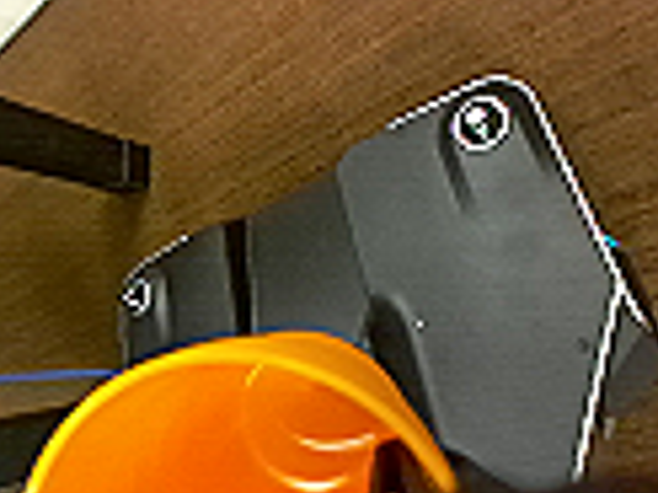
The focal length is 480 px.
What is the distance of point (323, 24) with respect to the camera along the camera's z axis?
2.783 ft

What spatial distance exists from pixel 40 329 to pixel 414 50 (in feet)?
3.264

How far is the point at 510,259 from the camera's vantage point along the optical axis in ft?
1.463

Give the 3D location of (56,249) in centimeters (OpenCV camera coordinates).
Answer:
(-60.8, 0.6, 109.7)

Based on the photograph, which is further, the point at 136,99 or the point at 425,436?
the point at 136,99

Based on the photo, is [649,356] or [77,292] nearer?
[649,356]

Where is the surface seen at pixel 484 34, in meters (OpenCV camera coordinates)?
(0.222, -0.302, 0.684)

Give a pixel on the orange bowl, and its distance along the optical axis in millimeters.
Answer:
(227, 426), 155 millimeters

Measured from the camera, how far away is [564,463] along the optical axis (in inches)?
15.31

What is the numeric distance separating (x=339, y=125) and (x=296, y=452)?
2.244ft

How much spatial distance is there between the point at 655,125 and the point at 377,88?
15.33 inches

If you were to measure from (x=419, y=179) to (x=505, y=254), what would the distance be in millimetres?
125

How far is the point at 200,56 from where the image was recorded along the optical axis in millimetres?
962

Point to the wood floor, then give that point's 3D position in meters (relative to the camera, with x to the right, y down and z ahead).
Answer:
(334,88), at (0.010, -0.267, 0.815)

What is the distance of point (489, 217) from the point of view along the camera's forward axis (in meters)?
0.465

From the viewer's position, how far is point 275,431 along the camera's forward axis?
0.160 metres

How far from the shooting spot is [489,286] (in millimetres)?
450

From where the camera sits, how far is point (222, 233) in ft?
2.248

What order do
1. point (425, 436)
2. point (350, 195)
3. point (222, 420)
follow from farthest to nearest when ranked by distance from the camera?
point (350, 195), point (222, 420), point (425, 436)
